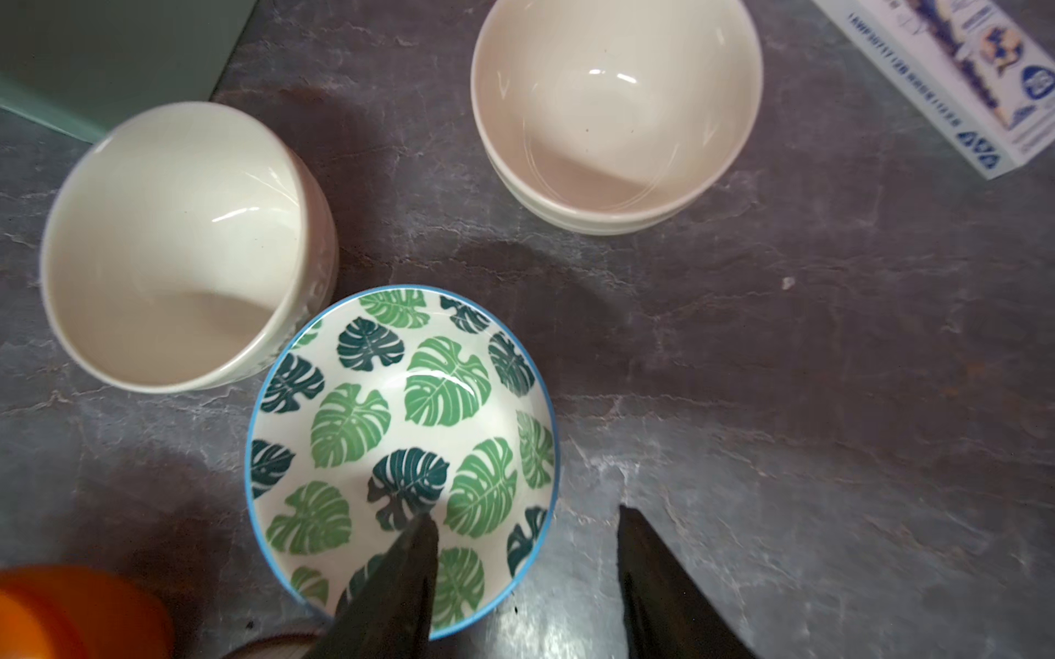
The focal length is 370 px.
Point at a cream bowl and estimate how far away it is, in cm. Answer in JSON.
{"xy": [617, 90], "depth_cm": 19.7}
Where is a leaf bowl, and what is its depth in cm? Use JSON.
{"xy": [401, 422], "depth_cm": 19.0}
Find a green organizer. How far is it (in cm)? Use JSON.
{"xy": [96, 60], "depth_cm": 17.5}
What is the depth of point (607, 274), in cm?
19.9
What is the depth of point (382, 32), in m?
0.227
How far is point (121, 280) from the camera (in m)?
0.175
